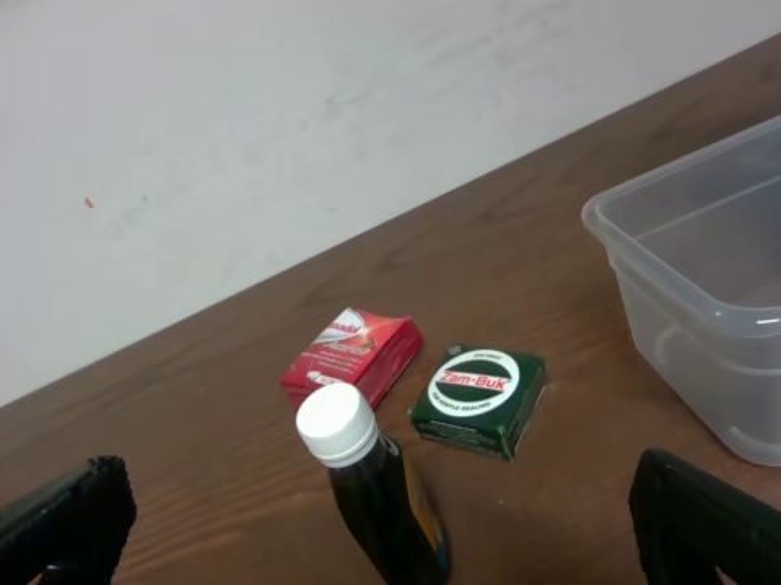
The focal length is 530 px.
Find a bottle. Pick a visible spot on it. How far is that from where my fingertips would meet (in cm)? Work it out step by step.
Where the fingertips would meet: pixel (362, 480), depth ~ 9.5 cm
Bottle: pixel (391, 520), depth ~ 22.3 cm
Ahead = object depth - fingertip depth = 22.3 - 9.5 = 12.8 cm
Right of the fingertips ~ 1.1 cm
Down from the fingertips ~ 6.3 cm
Straight-line distance = sqrt(ahead**2 + right**2 + down**2) = sqrt(12.8**2 + 1.1**2 + 6.3**2) = 14.3 cm
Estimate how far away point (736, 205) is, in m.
0.300
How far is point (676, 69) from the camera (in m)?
0.613
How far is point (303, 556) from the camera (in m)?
0.301
